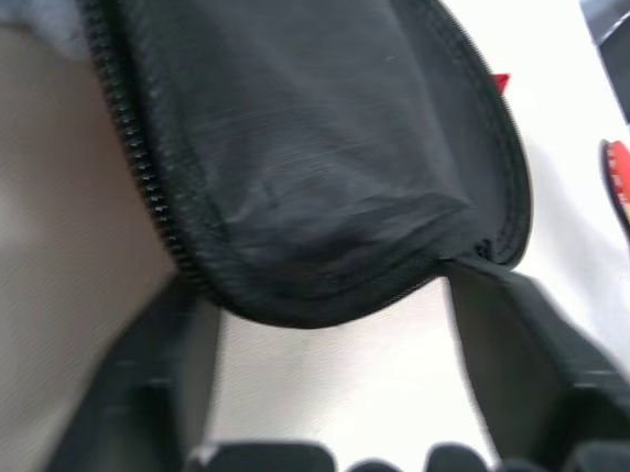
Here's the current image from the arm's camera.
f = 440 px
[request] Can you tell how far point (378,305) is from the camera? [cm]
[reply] 9.6cm
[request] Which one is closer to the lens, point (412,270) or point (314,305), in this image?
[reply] point (314,305)
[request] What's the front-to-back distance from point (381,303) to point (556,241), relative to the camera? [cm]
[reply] 19.6cm
